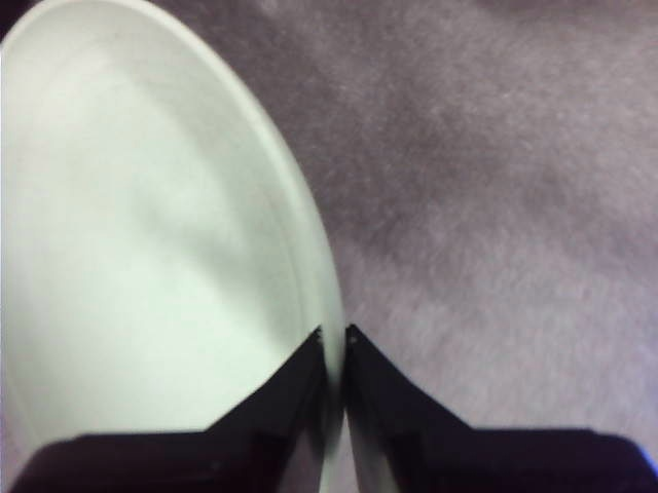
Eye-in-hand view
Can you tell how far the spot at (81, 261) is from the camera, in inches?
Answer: 7.8
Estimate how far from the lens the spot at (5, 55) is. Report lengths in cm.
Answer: 16.9
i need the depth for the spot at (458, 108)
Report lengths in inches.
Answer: 6.6
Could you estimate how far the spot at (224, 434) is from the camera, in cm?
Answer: 5.8
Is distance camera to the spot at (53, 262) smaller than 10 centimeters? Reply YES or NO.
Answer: NO
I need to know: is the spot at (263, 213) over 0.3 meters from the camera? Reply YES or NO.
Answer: NO
